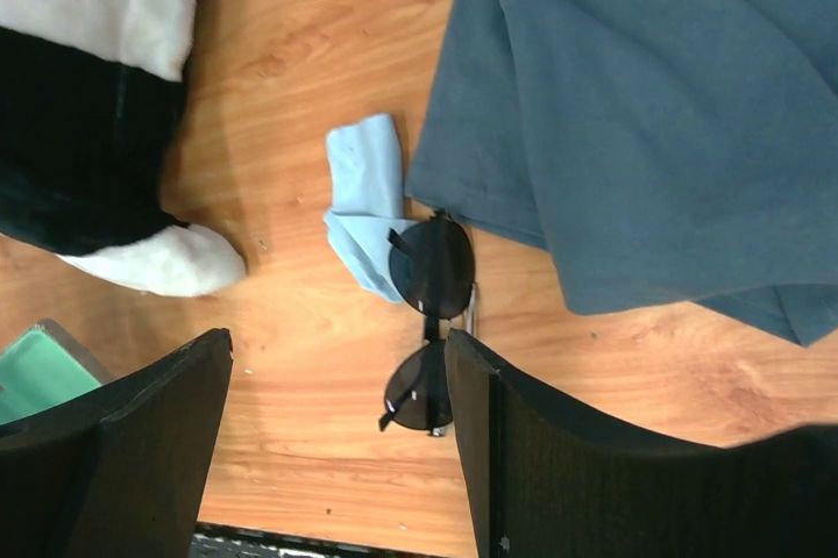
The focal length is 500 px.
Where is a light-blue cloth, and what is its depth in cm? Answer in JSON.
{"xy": [362, 215], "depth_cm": 32.7}
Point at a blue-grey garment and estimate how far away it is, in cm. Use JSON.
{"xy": [637, 142], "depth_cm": 22.7}
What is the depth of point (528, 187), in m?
0.286
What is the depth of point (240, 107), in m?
0.370
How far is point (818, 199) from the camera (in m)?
0.196
